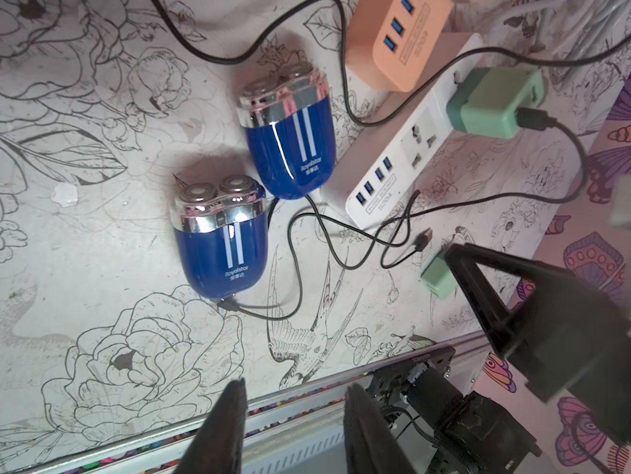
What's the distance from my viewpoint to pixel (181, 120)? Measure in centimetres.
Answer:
Roughly 16.7 centimetres from the viewpoint.
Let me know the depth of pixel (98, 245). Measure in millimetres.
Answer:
Maybe 168 millimetres.
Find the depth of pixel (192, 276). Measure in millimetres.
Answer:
The depth is 180 millimetres.
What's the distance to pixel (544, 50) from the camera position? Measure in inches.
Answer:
Close to 12.8 inches.
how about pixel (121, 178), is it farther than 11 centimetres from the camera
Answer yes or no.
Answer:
Yes.
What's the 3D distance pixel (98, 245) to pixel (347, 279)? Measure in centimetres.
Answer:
About 21.5 centimetres, straight-line.
